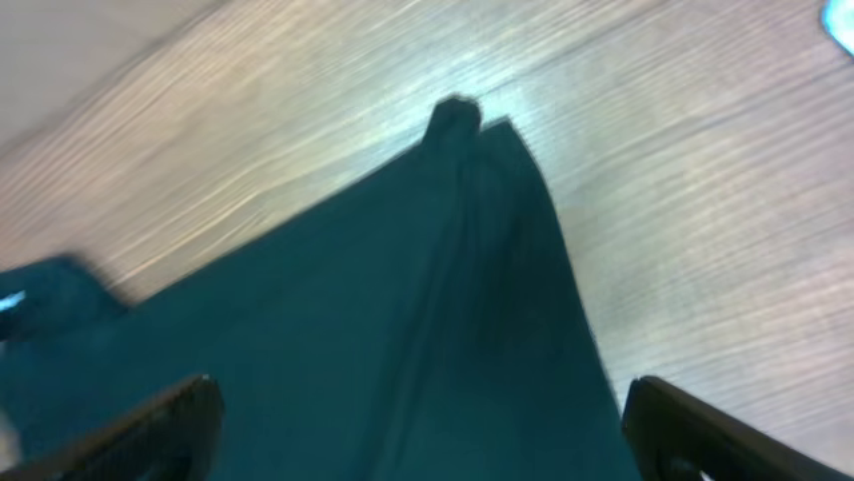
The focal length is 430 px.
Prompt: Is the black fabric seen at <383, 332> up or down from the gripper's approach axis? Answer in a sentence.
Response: For pointing at the black fabric seen at <383, 332>, the required vertical shift in the tool frame is down.

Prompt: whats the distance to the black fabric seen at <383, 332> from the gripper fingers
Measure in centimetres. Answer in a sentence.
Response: The Euclidean distance from the gripper fingertips to the black fabric seen at <383, 332> is 26.8 cm.

